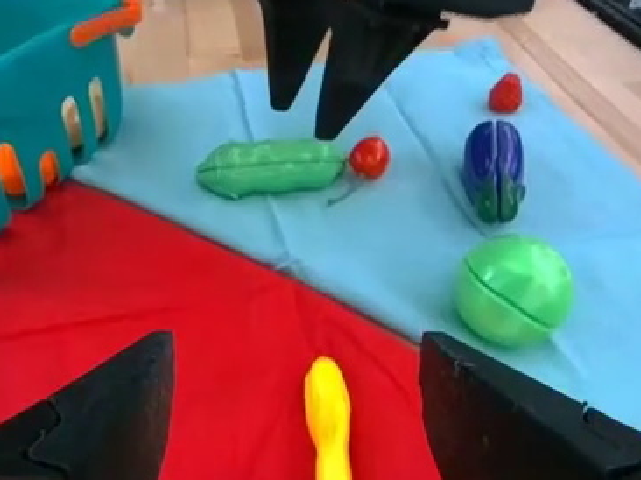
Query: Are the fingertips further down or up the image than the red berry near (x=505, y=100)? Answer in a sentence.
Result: In the image, the fingertips appear further down.
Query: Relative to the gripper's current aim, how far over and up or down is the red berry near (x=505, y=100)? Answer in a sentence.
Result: Go 16.8 centimeters right and 2.4 centimeters up.
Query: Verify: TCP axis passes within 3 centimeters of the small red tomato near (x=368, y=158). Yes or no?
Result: No.
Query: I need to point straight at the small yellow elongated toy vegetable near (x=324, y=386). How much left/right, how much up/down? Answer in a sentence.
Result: Jog 2.1 centimeters right and 7.2 centimeters down.
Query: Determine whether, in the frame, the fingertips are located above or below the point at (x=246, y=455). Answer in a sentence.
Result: In the frame, the fingertips are above the point at (x=246, y=455).
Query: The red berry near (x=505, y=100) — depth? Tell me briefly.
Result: 39.1 centimeters from the camera.
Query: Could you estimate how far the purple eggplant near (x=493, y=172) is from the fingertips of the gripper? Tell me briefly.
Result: Approximately 24.8 centimeters.
